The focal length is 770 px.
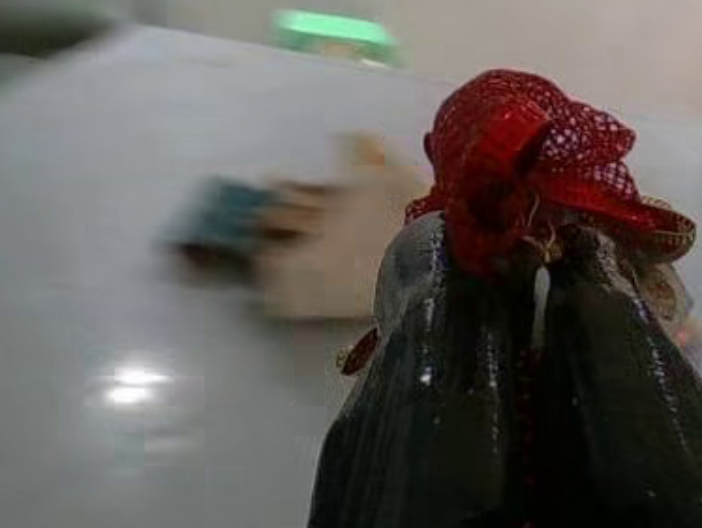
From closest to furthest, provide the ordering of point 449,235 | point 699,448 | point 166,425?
point 699,448
point 449,235
point 166,425

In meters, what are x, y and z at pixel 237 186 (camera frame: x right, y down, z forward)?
(-0.065, -0.046, 0.456)

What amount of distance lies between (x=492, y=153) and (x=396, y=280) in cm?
2.2

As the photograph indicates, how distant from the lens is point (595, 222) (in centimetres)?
8.8

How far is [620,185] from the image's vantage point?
92 mm

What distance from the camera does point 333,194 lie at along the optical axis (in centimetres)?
38.3

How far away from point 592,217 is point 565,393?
0.090 ft

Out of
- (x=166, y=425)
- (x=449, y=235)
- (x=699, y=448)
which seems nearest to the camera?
(x=699, y=448)

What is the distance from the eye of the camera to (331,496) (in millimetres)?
67

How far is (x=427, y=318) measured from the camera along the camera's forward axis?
75 millimetres

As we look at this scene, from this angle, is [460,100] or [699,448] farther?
[460,100]

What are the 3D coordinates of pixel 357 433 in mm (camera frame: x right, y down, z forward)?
(1, 15, 69)

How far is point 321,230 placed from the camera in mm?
360

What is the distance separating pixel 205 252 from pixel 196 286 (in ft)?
0.068

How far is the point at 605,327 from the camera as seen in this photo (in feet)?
0.232

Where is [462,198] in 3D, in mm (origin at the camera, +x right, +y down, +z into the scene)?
(13, -7, 85)

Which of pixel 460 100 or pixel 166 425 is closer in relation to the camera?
pixel 460 100

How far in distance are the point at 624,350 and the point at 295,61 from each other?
861 mm

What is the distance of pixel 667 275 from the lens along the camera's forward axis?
102 mm

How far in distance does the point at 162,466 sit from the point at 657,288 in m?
0.234

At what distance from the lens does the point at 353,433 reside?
69 mm

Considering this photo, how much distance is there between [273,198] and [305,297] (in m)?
0.094

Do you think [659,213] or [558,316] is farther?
[659,213]
